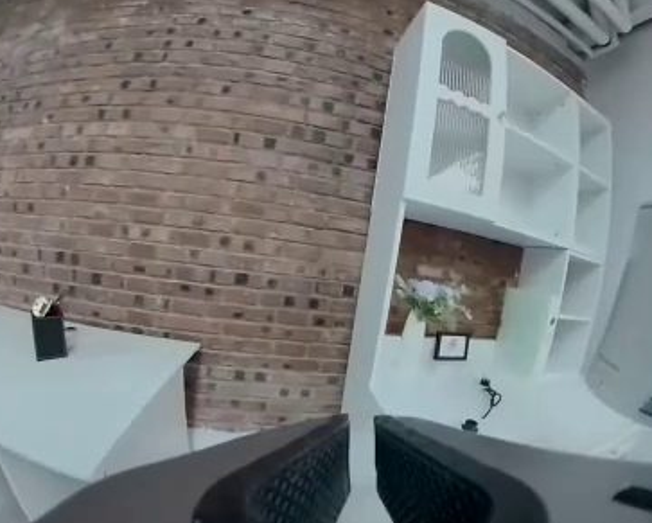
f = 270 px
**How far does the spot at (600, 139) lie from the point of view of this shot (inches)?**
The camera is 32.5 inches from the spot at (600, 139).

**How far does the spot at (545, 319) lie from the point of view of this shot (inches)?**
The camera is 30.5 inches from the spot at (545, 319).

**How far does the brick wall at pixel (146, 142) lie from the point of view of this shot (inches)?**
The camera is 33.6 inches from the brick wall at pixel (146, 142).

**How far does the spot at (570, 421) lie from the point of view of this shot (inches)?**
The camera is 19.8 inches from the spot at (570, 421).

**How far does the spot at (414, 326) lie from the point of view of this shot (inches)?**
The camera is 31.5 inches from the spot at (414, 326).

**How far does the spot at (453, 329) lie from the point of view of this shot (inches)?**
The camera is 40.7 inches from the spot at (453, 329).

